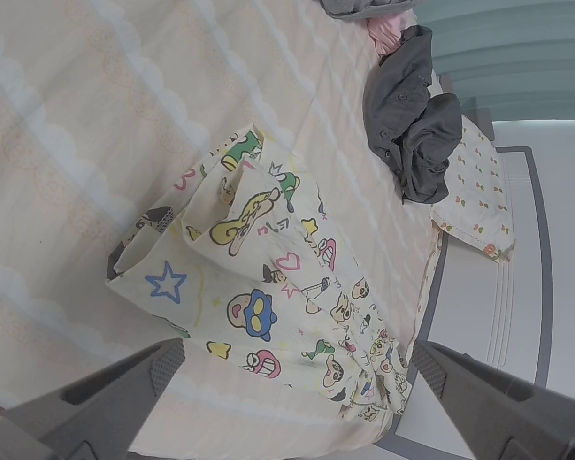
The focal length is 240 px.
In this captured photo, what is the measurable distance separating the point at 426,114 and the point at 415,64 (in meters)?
0.097

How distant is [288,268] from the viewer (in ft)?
0.694

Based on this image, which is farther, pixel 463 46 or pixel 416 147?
pixel 463 46

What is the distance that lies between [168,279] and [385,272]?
39.8 centimetres

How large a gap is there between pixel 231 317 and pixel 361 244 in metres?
0.245

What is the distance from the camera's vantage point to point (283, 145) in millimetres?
232

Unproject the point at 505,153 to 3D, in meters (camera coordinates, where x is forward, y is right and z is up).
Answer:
(0.975, 1.155, 0.403)

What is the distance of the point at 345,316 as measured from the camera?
288 mm

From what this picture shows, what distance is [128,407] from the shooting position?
0.184 feet

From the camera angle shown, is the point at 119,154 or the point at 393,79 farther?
the point at 393,79

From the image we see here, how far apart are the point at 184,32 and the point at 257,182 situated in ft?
0.479

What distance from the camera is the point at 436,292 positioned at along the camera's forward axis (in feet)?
2.704

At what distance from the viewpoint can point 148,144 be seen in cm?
14.6

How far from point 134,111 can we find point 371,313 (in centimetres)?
42.4

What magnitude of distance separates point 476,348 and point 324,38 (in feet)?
3.101

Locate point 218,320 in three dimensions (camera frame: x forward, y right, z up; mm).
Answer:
(166, -50, -65)

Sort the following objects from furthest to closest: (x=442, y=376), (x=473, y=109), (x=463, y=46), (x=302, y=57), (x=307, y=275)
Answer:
(x=473, y=109)
(x=463, y=46)
(x=302, y=57)
(x=307, y=275)
(x=442, y=376)

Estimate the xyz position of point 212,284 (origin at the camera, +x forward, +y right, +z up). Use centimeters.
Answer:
(16.3, -5.2, -3.8)

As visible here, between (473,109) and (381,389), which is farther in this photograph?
(473,109)

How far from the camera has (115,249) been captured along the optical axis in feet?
0.445

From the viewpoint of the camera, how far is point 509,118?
108.6 centimetres

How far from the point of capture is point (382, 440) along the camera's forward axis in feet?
1.968

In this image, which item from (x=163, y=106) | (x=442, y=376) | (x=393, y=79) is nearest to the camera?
(x=442, y=376)
